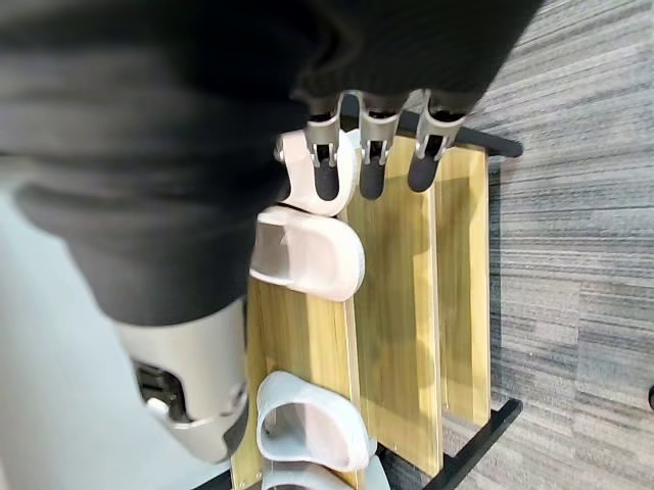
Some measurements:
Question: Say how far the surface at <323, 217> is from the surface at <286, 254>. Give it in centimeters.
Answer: 7.7

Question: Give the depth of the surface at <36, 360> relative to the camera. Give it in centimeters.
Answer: 37.2

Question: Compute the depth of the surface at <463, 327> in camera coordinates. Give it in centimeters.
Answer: 60.4

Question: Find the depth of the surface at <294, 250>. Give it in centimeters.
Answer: 37.4

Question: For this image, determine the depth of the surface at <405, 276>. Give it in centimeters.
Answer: 48.5

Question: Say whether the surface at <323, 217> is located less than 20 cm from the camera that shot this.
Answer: nope

